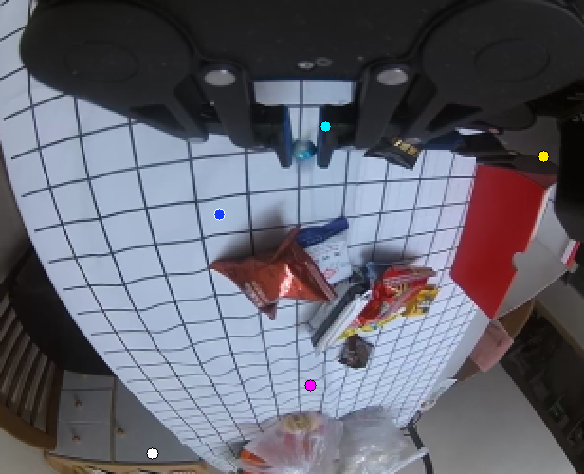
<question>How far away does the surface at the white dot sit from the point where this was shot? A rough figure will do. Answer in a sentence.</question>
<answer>By my estimate, the surface at the white dot is 58 centimeters from the camera.</answer>
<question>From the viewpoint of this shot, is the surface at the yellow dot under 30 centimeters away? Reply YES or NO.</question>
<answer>YES</answer>
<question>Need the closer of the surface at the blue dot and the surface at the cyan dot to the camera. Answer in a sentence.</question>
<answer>From the camera's viewpoint, the closer of the surface at the blue dot and the surface at the cyan dot is the surface at the cyan dot.</answer>
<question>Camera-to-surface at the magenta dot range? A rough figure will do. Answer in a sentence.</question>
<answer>Along the camera's viewing axis, the surface at the magenta dot is 48 centimeters out.</answer>
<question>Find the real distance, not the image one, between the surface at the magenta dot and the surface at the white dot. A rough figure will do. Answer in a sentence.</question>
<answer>The surface at the magenta dot and the surface at the white dot sit about 56 centimeters from each other.</answer>
